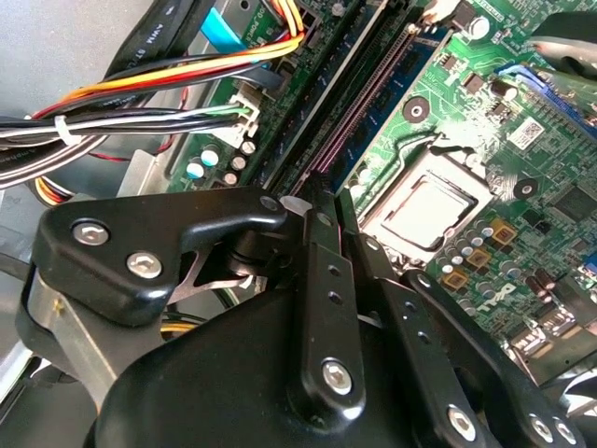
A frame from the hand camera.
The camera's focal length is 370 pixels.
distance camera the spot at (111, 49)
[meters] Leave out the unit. 0.165
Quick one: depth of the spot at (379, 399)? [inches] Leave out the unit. 2.9
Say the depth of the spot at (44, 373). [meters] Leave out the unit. 0.168
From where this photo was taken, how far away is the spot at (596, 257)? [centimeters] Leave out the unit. 20.8
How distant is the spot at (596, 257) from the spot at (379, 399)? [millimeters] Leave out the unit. 204
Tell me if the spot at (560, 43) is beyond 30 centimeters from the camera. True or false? false
